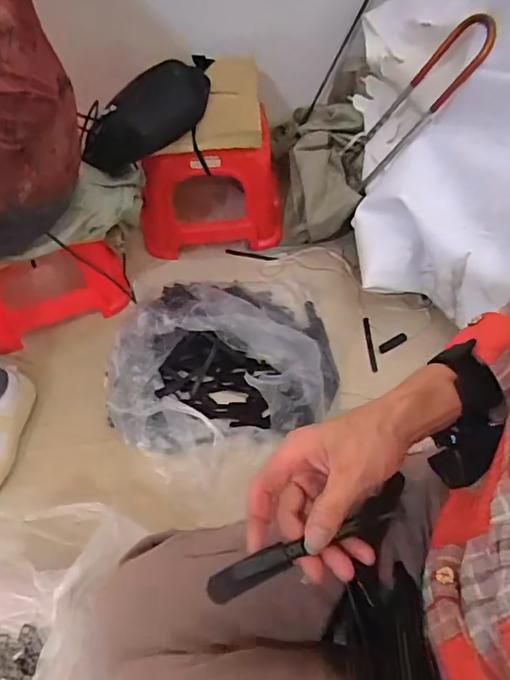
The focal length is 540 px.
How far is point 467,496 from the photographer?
418 millimetres

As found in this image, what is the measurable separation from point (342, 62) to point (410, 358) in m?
0.79

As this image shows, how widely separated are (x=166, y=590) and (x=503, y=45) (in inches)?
42.21

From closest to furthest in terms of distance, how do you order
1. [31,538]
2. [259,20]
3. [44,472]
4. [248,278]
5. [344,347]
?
[31,538]
[44,472]
[344,347]
[248,278]
[259,20]

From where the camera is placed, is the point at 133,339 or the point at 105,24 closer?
the point at 133,339

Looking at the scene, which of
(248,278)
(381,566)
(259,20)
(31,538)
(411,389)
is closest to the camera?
(411,389)

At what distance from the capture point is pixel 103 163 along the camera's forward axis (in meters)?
1.13

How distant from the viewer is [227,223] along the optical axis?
1.19m

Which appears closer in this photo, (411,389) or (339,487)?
(339,487)

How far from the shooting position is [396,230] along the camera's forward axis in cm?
109.0

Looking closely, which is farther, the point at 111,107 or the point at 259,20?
the point at 259,20

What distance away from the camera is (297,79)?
5.354 ft

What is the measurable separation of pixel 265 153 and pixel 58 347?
1.931 feet

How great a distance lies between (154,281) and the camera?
1.19 meters

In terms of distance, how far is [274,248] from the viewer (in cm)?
127.5

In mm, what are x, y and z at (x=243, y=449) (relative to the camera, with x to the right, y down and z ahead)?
(-21, 186, 923)

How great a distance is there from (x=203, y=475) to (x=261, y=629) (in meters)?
0.48

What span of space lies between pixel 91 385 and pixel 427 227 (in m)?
0.73

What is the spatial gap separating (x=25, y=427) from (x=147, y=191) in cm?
53.2

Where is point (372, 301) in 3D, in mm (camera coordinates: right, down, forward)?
(252, -82, 1165)

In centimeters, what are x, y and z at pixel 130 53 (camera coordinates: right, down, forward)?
(-37.0, -85.0, 158.5)

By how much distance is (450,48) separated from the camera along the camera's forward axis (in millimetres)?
1154

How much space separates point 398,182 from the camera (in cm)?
111.2
